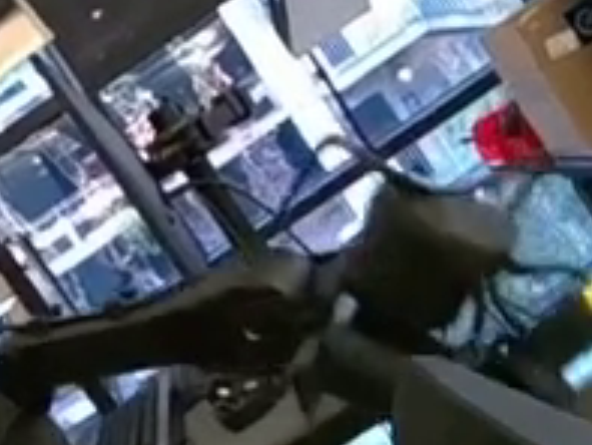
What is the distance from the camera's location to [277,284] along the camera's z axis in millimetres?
563

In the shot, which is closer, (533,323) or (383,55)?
(533,323)

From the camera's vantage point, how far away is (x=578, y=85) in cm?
235.9

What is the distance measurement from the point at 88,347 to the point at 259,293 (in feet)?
0.433

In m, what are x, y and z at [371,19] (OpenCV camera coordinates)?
(0.247, -0.732, 3.676)

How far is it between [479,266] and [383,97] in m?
3.217

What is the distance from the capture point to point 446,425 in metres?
0.099

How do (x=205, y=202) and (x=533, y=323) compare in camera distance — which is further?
(x=205, y=202)

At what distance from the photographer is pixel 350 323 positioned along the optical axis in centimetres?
55.7

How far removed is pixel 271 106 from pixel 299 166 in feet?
0.787

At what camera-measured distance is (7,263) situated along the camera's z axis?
7.626 feet

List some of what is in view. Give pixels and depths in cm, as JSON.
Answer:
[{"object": "cardboard box", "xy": [581, 70], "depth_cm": 235.6}]

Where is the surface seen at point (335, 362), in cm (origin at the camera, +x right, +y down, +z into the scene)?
(1.9, 7.8, 56.0)

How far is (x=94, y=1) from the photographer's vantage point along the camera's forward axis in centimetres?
351.5

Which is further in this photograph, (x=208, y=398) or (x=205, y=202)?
(x=205, y=202)

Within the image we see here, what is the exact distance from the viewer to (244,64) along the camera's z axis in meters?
3.601

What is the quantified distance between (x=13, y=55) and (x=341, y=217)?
1346 mm

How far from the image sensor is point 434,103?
3.724m
